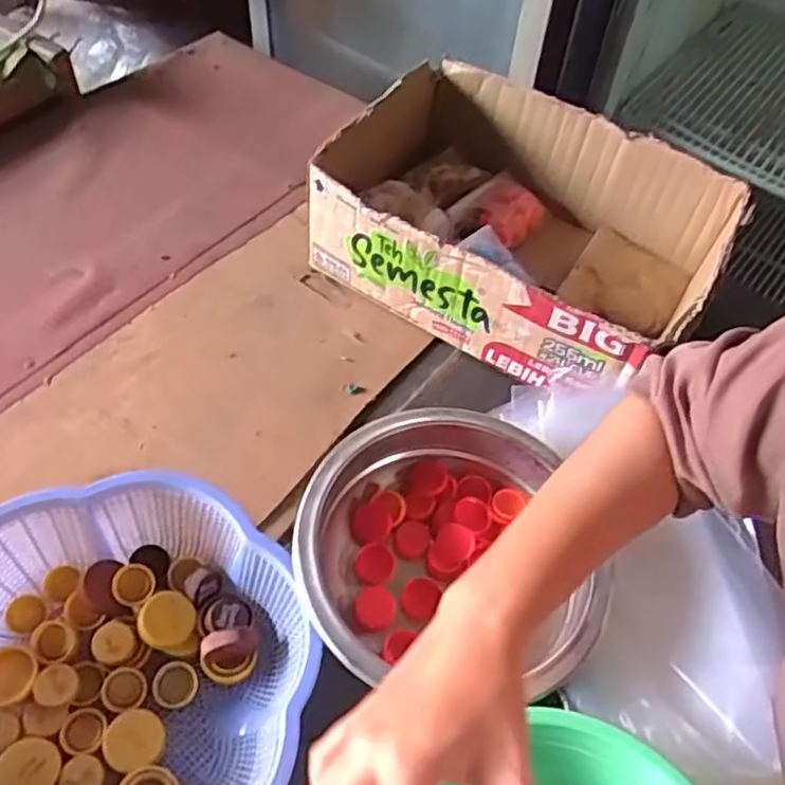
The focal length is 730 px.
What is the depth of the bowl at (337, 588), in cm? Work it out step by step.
Edges: (292, 566), (609, 566)
Real size ≈ 24.2 cm
Apparent size = 609 − 292 = 317 px
Distance = focal length × real size ÷ apparent size = 730 × 24.2 ÷ 317 = 55.7 cm
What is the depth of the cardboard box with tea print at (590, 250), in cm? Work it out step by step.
Edges: (331, 136), (694, 317)
Real size ≈ 41.4 cm
Apparent size = √((694 − 331)² + (317 − 136)²) = 406 px
Distance = focal length × real size ÷ apparent size = 730 × 41.4 ÷ 406 = 74.4 cm
